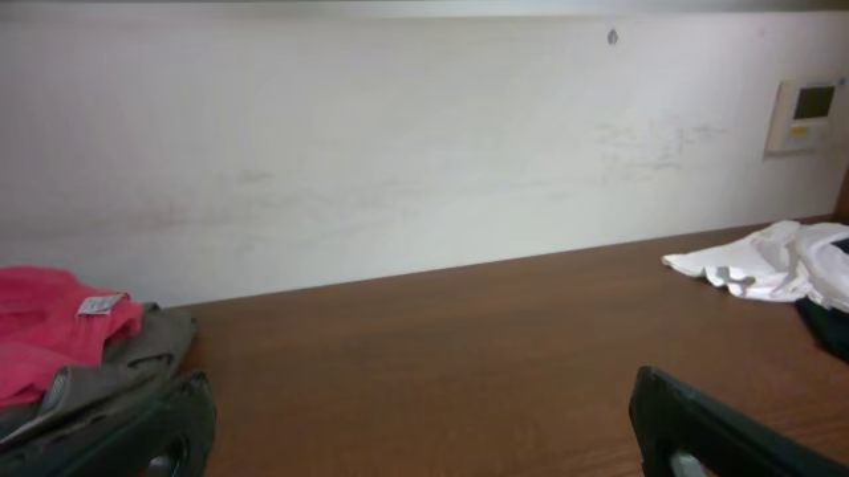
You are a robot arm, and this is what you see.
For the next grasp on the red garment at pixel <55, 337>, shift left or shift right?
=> left
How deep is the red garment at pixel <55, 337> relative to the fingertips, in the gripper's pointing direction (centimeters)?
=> 19.9 cm
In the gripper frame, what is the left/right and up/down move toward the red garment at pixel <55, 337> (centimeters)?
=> left 29.6 cm, down 14.8 cm
